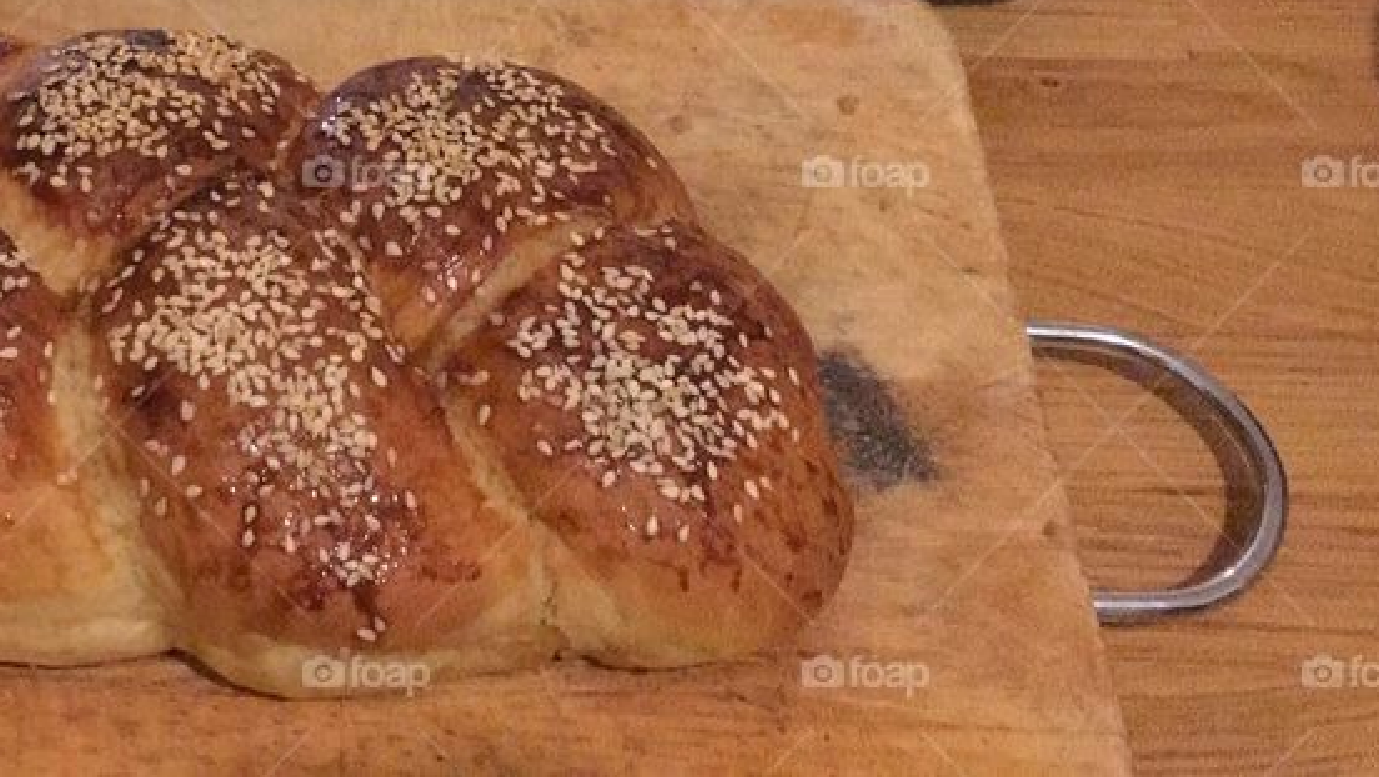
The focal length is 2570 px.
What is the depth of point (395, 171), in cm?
50.2
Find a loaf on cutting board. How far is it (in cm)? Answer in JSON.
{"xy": [106, 371], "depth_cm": 47.3}
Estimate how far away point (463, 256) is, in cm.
49.2
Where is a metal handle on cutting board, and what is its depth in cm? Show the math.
Pixel: (1222, 440)
Edge pixels: (1130, 333), (1242, 590)
Size in the image = √((1242 - 1130)² + (590 - 333)²) = 280 px
Physical size ≈ 5.7 cm
Depth = focal length × physical size / size in the image = 2570 × 5.7 / 280 = 52.3 cm
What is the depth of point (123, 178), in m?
0.49
